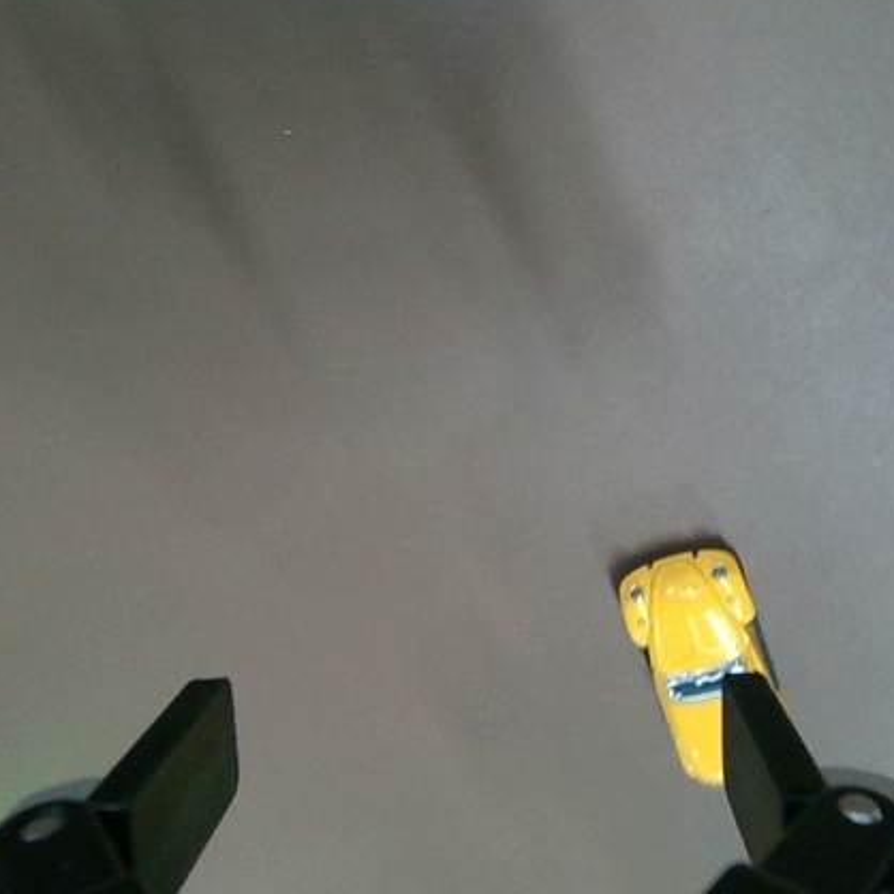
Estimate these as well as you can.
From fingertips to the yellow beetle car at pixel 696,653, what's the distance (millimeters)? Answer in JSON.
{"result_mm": 153}
